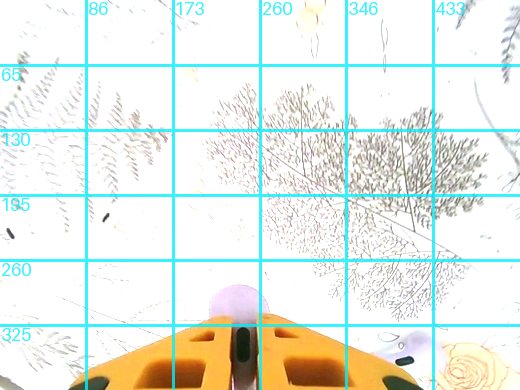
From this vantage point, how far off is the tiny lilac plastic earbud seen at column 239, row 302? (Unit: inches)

It's roughly 3.8 inches from the lens.

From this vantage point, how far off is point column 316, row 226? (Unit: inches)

Around 6.9 inches.

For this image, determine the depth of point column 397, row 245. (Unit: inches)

Depth: 6.5 inches.

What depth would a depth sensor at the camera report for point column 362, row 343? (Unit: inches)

6.9 inches.

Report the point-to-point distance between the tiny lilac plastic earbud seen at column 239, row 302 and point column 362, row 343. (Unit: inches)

My estimate is 4.0 inches.

